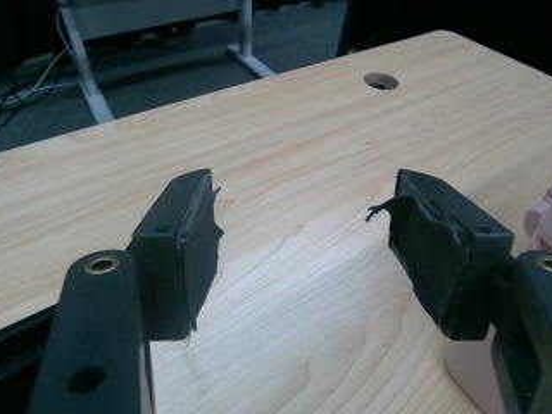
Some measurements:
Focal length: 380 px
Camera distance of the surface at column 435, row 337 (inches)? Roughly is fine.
About 11 in.
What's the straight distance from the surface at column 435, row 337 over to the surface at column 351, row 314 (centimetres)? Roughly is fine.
Estimated: 6 cm.
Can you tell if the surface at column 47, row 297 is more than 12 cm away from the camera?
yes
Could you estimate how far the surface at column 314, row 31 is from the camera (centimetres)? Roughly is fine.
I'd say 223 cm.
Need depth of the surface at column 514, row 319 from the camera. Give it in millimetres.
I'd estimate 72 mm.
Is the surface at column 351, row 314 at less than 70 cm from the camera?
yes
